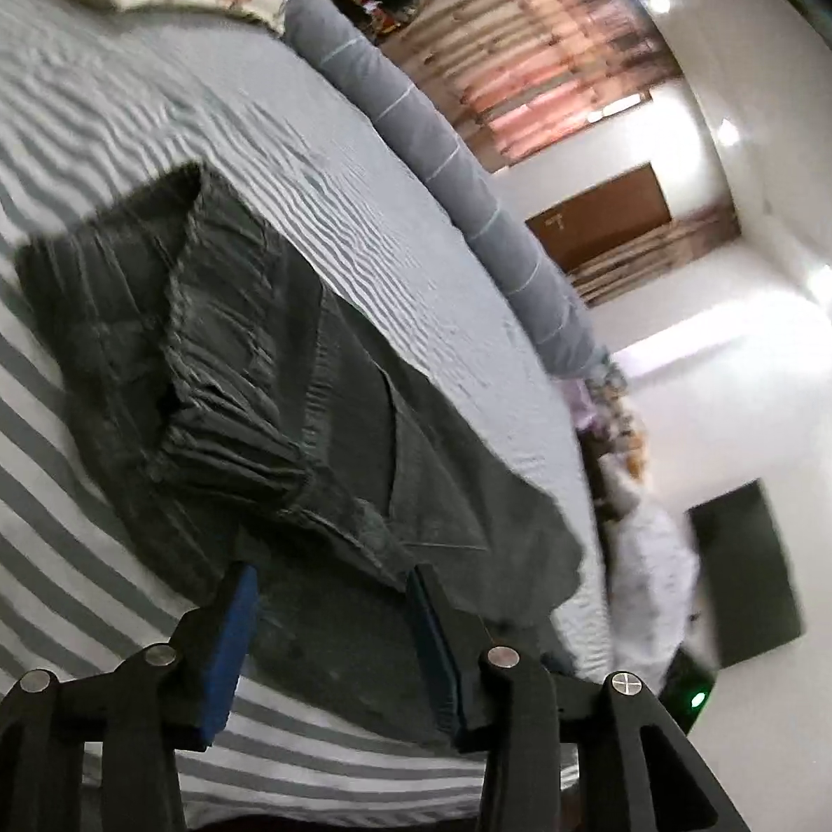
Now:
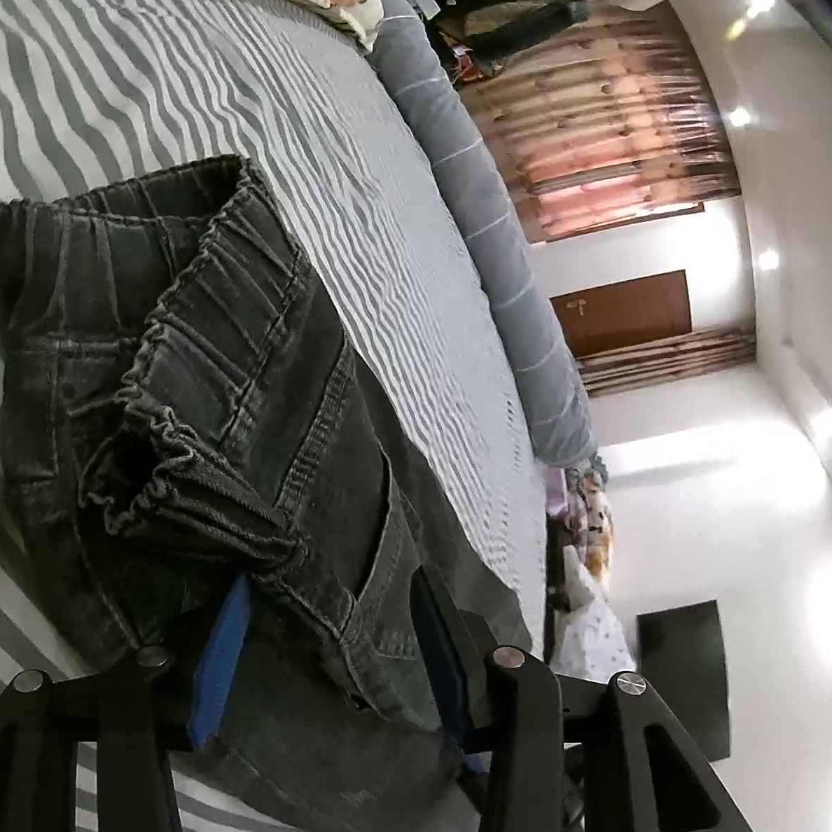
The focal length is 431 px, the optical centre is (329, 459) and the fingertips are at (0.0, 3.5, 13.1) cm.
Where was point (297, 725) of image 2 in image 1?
[358, 630]
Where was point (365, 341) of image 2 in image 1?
[345, 287]
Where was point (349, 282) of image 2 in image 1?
[318, 242]
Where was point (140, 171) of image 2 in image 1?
[117, 195]
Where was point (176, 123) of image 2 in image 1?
[133, 150]
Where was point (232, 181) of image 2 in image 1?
[196, 182]
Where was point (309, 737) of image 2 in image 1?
[371, 641]
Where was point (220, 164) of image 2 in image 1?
[182, 173]
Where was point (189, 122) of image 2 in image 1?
[143, 146]
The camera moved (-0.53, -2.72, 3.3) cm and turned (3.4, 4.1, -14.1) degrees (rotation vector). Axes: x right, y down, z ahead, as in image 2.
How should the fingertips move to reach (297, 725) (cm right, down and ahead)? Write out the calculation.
Match in image 1: (358, 630)
Lens distortion: too large to triangulate
Estimated depth ≈ 18.1 cm
Right of the camera ≈ -1.5 cm
Down from the camera ≈ 13.0 cm
From the fingertips = (right, down, depth) − fingertips = (-1.5, 13.0, 18.1) − (0.0, 3.5, 13.1) = (-1.5, 9.5, 5.0) cm
Would the fingertips close on that exact spot? no
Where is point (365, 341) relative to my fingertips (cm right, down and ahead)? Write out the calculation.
Match in image 1: (345, 287)
Lens distortion: too large to triangulate
Estimated depth ≈ 32.5 cm
Right of the camera ≈ 2.8 cm
Down from the camera ≈ -9.2 cm
From the fingertips = (right, down, depth) − fingertips = (2.8, -9.2, 32.5) − (0.0, 3.5, 13.1) = (2.8, -12.7, 19.4) cm
Would the fingertips close on that exact spot? no
